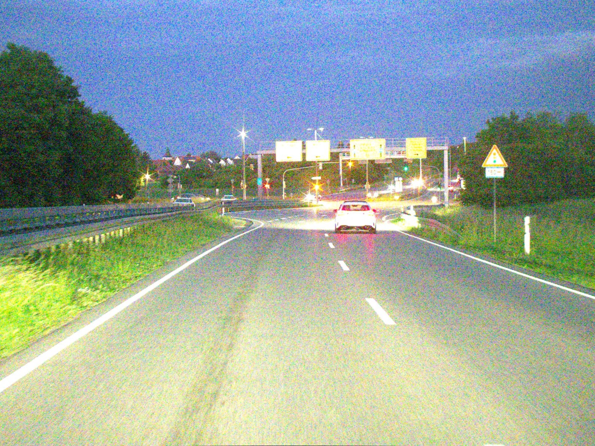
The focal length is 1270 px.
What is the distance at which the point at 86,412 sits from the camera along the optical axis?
9105mm

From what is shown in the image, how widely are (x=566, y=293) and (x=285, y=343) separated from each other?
885 cm

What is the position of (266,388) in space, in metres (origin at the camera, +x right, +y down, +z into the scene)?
(-0.25, 1.33, 10.26)

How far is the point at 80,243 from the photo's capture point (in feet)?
96.0

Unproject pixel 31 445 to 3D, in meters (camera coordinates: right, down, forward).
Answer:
(-1.64, 1.36, 7.84)

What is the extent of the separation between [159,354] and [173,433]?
4.12 meters

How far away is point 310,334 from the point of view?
47.2 feet

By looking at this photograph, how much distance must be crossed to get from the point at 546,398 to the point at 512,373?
4.38ft

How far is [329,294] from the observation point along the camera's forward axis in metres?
20.1

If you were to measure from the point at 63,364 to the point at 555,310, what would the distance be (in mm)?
8466

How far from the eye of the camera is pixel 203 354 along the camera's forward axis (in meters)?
12.4

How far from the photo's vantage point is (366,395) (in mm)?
9968

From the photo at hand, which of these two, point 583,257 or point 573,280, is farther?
point 583,257

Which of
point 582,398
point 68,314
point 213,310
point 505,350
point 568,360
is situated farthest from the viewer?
point 213,310

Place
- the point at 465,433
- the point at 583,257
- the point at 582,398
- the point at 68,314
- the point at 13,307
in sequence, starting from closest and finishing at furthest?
the point at 465,433 → the point at 582,398 → the point at 13,307 → the point at 68,314 → the point at 583,257

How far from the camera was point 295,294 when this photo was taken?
20.0 m

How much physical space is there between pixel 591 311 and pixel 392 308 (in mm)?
2743

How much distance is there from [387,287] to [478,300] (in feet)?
9.22

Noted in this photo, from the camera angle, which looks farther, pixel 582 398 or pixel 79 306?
pixel 79 306

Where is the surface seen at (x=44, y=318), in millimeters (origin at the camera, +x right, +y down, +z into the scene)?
(-2928, 1098, 14689)

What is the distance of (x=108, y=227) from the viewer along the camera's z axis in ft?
103

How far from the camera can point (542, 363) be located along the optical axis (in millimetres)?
11999

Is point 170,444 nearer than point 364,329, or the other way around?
point 170,444
